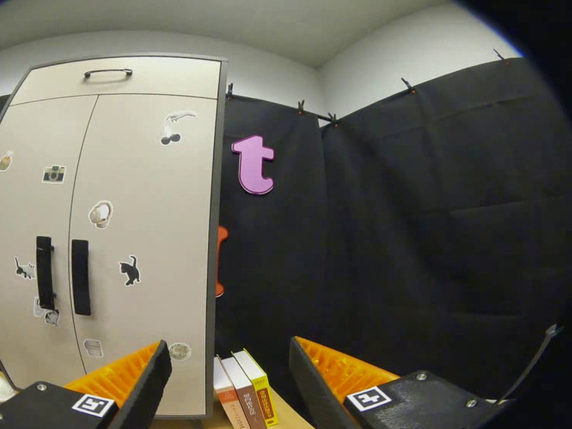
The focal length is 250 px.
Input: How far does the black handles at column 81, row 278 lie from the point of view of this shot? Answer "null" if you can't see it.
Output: Approximately 11.3 in
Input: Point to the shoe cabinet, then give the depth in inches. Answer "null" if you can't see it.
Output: column 131, row 254, 14.3 in
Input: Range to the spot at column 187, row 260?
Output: Approximately 16.1 in
